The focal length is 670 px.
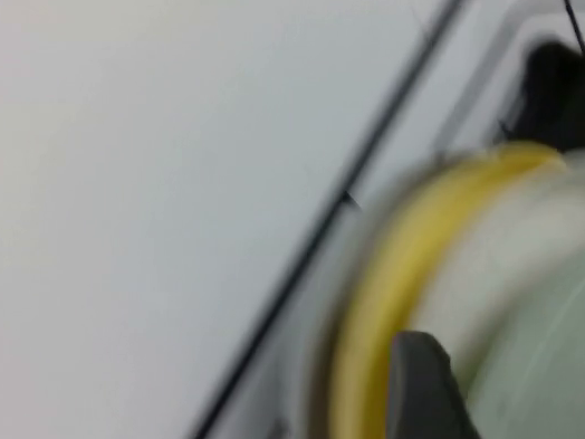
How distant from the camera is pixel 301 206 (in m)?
0.36

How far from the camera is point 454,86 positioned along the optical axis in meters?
0.44

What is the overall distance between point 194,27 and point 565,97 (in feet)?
1.02

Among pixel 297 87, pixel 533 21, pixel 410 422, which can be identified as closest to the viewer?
pixel 410 422

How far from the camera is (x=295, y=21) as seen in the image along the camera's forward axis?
32.6 cm

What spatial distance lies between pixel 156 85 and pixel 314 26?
0.303ft

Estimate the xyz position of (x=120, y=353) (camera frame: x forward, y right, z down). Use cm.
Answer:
(30.0, -7.7, 6.0)

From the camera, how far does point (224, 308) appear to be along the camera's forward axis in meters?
0.33

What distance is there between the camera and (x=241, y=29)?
0.31 meters

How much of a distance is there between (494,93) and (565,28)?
3.11 inches

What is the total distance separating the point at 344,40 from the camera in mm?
351

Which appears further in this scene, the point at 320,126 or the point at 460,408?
the point at 320,126

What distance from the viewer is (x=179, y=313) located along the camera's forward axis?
0.32 m

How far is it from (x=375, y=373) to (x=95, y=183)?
13.9 cm

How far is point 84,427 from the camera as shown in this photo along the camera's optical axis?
296 millimetres

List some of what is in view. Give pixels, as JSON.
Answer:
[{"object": "plate", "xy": [550, 381]}]

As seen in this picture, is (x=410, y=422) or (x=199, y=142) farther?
(x=199, y=142)

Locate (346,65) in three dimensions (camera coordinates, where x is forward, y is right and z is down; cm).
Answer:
(35.6, 2.8, -8.1)
